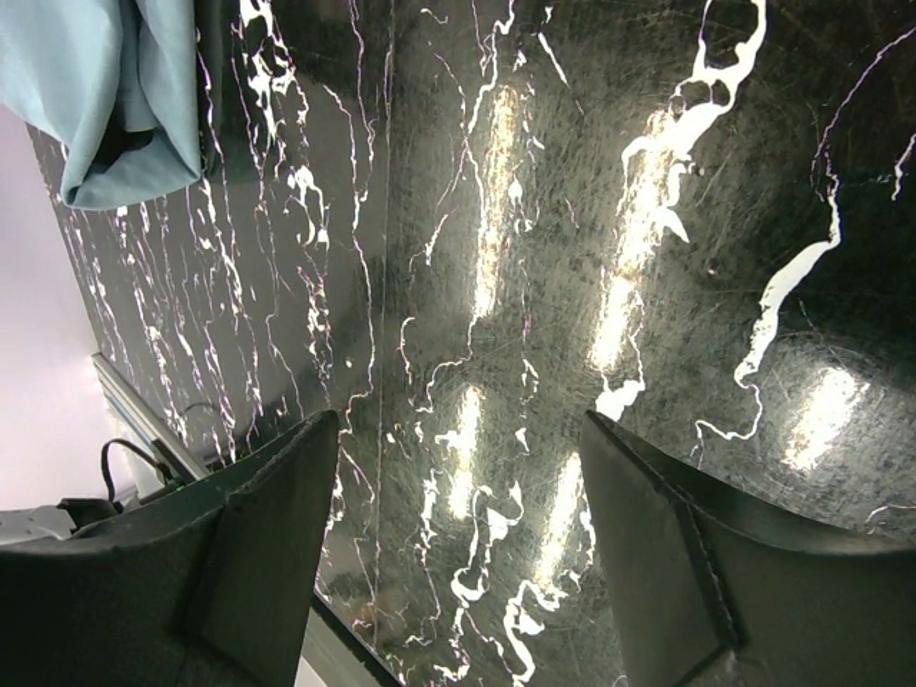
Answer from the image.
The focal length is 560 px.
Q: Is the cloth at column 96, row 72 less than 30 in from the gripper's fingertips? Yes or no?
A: yes
